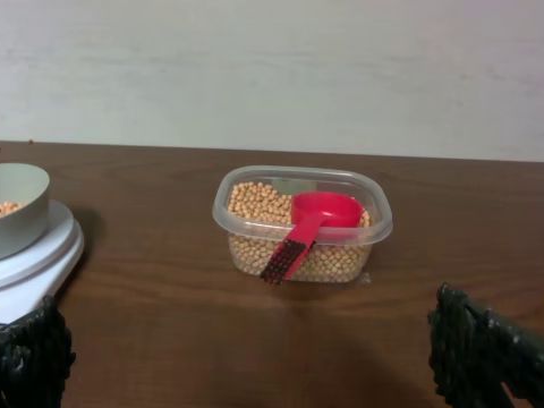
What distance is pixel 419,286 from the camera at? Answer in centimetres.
I'd estimate 35.4 centimeters.
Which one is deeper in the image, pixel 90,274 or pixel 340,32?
The farther one is pixel 340,32.
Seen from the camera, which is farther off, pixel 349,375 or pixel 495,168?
Pixel 495,168.
